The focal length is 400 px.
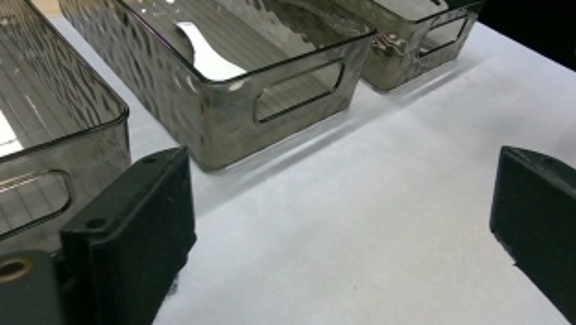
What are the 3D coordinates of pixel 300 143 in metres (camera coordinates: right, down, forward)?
(0.010, -0.015, 0.312)

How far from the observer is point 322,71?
0.360m

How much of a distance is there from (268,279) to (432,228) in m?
0.122

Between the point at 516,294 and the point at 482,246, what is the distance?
3.6 centimetres

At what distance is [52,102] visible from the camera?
296mm

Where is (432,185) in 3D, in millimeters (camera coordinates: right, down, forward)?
(112, 18, 305)

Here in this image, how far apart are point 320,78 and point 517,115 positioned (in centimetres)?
21.0

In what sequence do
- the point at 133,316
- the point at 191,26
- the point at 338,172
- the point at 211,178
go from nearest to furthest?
the point at 133,316
the point at 211,178
the point at 338,172
the point at 191,26

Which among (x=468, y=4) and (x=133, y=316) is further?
(x=468, y=4)

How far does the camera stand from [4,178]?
17.1 centimetres

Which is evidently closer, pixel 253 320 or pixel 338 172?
pixel 253 320

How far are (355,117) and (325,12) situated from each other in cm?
9.3

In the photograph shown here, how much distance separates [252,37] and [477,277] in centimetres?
29.8

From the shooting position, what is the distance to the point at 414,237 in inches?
10.53

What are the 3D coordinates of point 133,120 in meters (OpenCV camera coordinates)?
(-0.113, -0.031, 0.300)

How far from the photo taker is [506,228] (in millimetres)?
85

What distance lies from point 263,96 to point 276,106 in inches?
0.61

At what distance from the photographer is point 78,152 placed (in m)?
0.187

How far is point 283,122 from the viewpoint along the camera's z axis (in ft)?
0.958

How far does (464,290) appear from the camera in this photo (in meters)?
0.245

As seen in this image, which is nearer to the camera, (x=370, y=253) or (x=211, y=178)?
(x=370, y=253)

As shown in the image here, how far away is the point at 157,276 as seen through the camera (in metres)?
0.081

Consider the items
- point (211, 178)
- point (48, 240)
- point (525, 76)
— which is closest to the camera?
point (48, 240)
